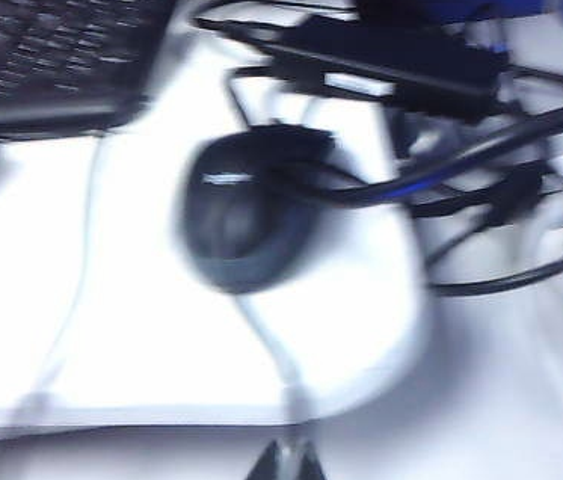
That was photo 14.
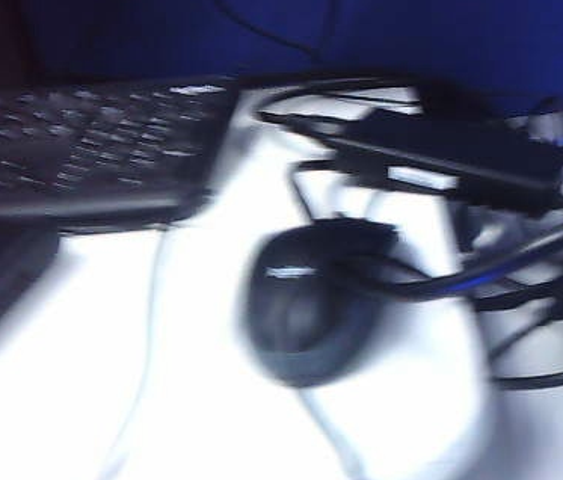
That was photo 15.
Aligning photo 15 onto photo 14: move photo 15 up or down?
Up.

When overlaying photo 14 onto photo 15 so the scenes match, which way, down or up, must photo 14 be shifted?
Down.

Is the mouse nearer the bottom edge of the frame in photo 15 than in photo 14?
Yes.

